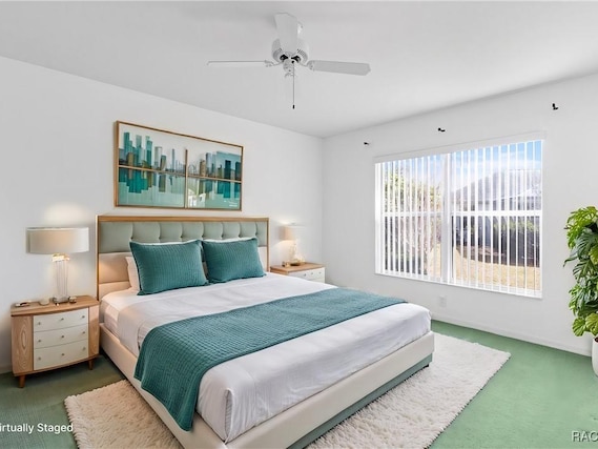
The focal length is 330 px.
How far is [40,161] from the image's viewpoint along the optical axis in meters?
3.03

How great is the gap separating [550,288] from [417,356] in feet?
5.81

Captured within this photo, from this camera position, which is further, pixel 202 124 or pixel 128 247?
pixel 202 124

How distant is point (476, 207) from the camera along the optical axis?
3799 mm

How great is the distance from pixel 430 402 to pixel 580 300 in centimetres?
162

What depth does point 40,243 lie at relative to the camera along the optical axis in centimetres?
270

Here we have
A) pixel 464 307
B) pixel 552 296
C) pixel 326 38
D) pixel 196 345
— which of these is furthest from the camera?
pixel 464 307

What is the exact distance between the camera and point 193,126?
4.02m

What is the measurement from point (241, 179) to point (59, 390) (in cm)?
284

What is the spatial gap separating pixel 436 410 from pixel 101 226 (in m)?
3.31

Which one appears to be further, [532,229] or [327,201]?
[327,201]

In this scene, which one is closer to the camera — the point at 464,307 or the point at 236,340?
the point at 236,340

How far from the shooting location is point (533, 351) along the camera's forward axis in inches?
123

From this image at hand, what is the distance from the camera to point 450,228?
4.04 m

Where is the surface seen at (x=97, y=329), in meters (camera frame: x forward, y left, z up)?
(2.94, 1.76, -0.92)

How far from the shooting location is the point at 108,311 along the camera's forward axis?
300cm

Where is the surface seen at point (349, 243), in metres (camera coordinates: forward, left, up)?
(5.19, -0.81, -0.30)

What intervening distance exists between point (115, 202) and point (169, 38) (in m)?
1.77

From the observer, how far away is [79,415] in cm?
221

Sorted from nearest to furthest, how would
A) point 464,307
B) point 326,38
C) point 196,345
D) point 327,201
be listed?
1. point 196,345
2. point 326,38
3. point 464,307
4. point 327,201

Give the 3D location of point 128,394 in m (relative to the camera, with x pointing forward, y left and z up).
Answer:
(2.45, 1.24, -1.25)

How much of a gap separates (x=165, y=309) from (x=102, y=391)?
743 mm

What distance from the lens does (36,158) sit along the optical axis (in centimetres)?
301
